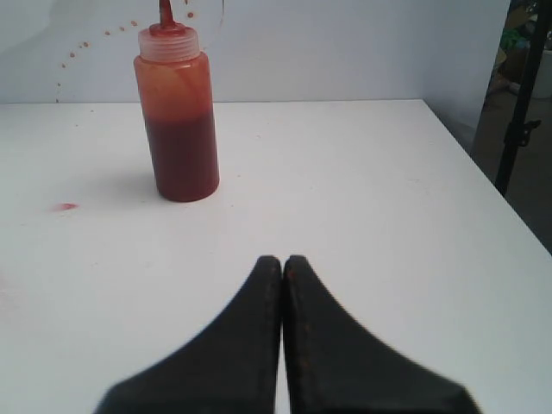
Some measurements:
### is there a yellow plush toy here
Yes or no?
No.

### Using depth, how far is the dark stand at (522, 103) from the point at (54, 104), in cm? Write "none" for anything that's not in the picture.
76.3 centimetres.

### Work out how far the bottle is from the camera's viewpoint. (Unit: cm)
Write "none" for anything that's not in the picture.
43.3 centimetres.

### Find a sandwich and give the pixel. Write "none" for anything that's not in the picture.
none

